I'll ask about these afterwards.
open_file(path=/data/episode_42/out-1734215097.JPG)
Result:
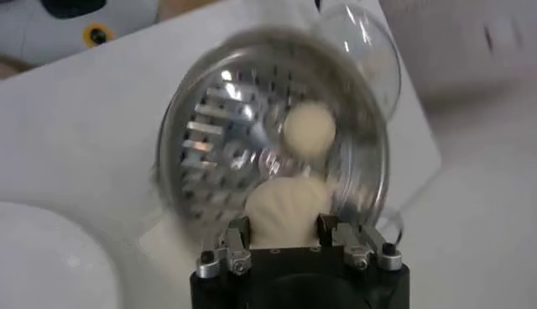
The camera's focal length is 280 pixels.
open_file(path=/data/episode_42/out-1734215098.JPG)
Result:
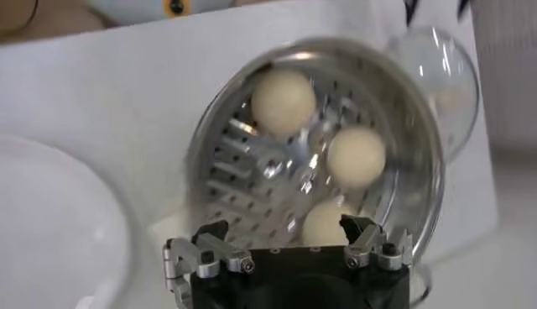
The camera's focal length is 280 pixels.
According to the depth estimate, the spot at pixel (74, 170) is 15.5in from the camera.
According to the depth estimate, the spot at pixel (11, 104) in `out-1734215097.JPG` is 14.7in from the camera.
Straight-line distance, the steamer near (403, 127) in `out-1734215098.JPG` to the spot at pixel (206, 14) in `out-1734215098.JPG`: 13.6in.
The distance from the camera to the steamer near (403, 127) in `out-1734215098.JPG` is 14.2in.
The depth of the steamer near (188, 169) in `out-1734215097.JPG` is 13.2in.
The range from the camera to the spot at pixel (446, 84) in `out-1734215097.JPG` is 36.4in.
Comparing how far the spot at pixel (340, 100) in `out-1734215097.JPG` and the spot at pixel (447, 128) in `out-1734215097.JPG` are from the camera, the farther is the spot at pixel (447, 128) in `out-1734215097.JPG`.
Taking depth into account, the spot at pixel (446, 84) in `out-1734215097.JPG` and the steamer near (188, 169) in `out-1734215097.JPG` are 37.3in apart.
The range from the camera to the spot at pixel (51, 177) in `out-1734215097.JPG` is 15.5in.
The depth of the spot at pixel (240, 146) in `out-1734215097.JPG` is 14.4in.
